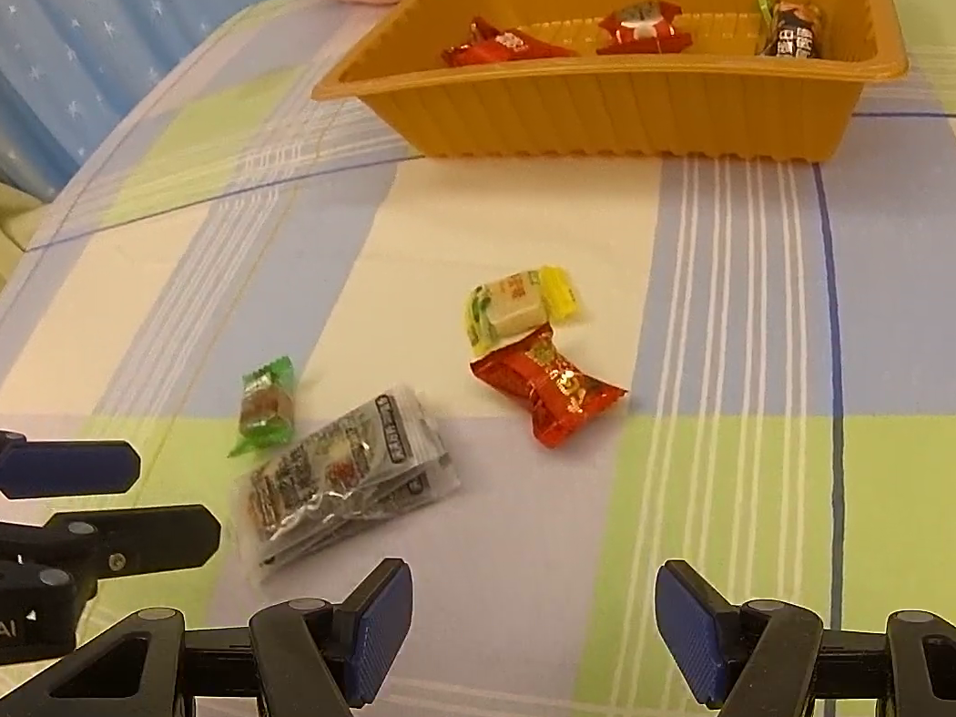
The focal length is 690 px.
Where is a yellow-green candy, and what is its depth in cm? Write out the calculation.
Location: (520, 312)
Endpoints: (465, 327), (571, 284)
Span in the image = √((571 - 465)² + (327 - 284)²) = 114 px
True span ≈ 4.6 cm
Distance = focal length · true span / span in the image = 690 · 4.6 / 114 = 27.8 cm
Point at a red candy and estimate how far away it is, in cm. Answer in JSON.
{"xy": [547, 384], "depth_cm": 23.2}
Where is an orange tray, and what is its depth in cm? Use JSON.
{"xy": [627, 109], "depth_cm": 27.7}
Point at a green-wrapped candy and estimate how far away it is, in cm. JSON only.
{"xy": [265, 405], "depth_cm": 26.9}
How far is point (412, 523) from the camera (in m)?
0.23
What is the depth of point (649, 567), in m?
0.20
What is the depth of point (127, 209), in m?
0.46
